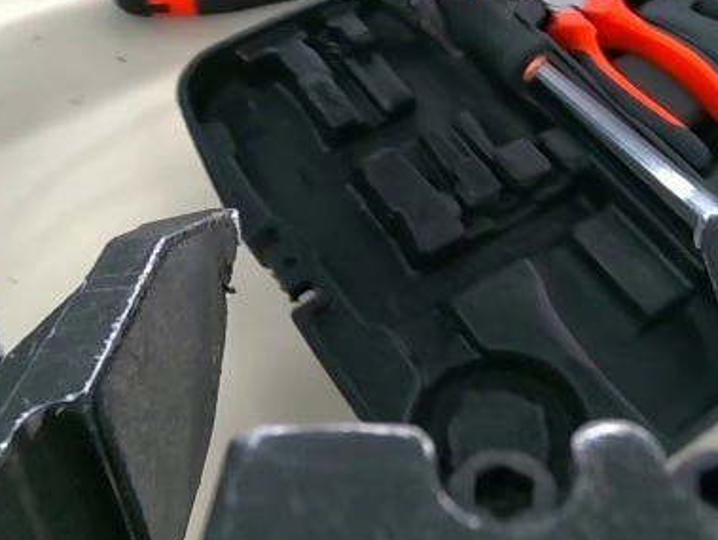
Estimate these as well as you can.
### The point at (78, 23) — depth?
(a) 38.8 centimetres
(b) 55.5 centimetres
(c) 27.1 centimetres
(a) 38.8 centimetres

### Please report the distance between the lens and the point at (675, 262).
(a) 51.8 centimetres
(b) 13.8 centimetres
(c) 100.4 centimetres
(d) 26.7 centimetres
(d) 26.7 centimetres

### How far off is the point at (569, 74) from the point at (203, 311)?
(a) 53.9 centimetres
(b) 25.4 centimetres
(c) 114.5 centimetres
(b) 25.4 centimetres

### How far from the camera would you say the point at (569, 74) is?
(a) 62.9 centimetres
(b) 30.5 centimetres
(b) 30.5 centimetres

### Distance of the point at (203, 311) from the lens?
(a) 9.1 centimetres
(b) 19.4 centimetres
(a) 9.1 centimetres

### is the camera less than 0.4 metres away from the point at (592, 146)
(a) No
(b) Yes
(b) Yes

